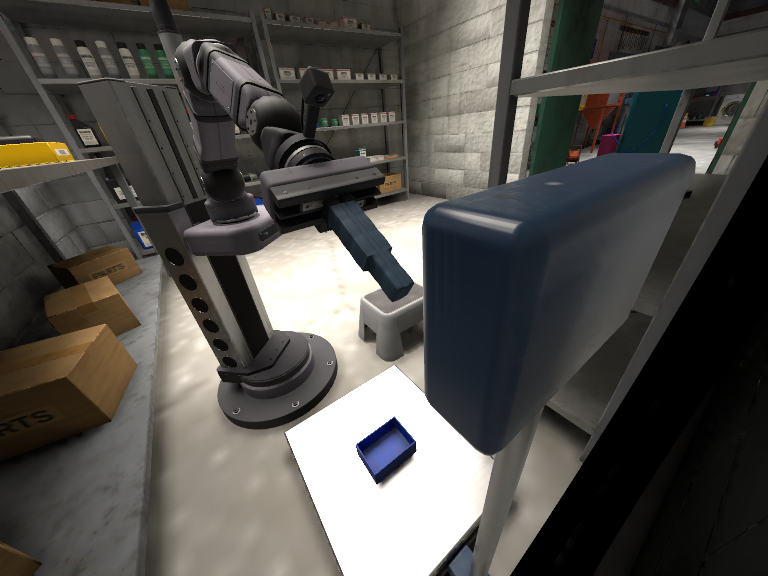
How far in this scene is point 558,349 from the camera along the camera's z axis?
0.156 m

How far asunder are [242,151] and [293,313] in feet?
7.365

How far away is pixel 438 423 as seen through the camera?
841mm

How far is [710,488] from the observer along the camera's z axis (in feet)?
1.511

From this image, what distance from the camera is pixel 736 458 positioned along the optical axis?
1.420 ft

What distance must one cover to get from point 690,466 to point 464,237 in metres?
0.993

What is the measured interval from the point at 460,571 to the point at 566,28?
3.534 m

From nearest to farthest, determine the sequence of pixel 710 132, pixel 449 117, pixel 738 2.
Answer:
pixel 449 117 → pixel 710 132 → pixel 738 2

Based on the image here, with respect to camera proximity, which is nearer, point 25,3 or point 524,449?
point 524,449

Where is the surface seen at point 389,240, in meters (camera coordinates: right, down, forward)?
(0.050, -0.436, 2.475)

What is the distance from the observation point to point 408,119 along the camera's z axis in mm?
3653

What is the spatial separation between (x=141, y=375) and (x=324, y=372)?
2.105 ft

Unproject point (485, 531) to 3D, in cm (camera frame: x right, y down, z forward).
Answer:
(15.4, 37.1, 41.0)

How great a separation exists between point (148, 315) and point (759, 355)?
7.153ft

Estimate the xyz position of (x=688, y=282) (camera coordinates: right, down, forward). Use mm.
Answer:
(529, -10, 468)

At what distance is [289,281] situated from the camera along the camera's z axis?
1940mm

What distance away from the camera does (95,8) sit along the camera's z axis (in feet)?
5.770

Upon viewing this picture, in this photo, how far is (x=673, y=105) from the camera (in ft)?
10.347

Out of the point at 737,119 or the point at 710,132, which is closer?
the point at 737,119

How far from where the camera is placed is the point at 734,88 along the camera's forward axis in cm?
903.3

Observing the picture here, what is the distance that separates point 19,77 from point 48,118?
0.251 metres

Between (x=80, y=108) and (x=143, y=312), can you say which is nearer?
(x=143, y=312)

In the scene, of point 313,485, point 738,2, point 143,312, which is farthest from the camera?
point 738,2
